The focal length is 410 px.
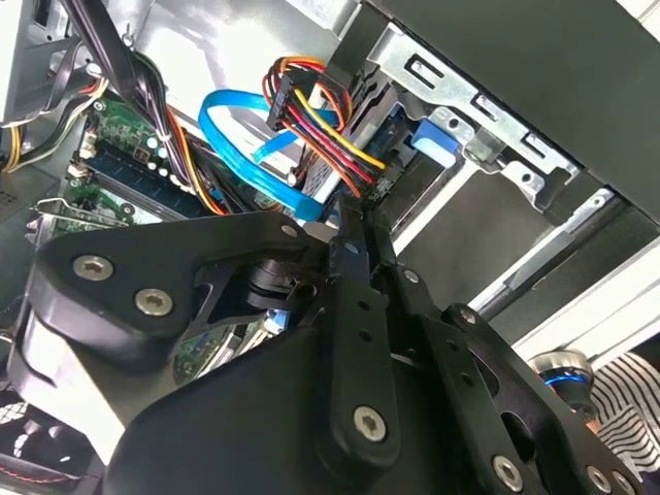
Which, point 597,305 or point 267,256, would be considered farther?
point 597,305

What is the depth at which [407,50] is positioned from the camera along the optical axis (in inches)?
4.74

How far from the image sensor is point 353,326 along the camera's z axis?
8.5cm

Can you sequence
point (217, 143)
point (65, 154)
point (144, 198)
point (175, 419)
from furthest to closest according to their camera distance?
point (65, 154)
point (144, 198)
point (217, 143)
point (175, 419)

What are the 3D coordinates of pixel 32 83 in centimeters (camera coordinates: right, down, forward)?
(-15.5, -8.5, 21.2)

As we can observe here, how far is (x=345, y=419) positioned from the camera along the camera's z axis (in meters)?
0.064

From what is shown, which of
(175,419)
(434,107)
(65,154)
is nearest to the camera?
(175,419)

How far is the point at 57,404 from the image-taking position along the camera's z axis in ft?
0.242

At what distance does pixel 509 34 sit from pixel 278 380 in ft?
0.356

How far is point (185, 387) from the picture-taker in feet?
0.219

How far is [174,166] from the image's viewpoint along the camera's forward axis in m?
0.255

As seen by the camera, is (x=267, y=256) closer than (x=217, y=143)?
Yes

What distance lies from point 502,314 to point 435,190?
5.9 cm

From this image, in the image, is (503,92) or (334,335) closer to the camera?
(334,335)

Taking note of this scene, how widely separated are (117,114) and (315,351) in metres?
0.282

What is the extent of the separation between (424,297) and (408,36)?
3.03 inches

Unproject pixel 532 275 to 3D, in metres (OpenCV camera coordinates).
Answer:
(0.081, 0.013, 0.162)

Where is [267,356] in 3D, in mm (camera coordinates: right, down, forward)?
(-12, 21, 78)

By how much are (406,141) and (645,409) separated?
737mm

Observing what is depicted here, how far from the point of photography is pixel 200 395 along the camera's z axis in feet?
0.216

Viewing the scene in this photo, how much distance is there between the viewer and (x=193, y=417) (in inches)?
2.44

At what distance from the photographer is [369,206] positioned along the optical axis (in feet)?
0.542

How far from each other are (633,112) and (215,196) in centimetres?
23.1
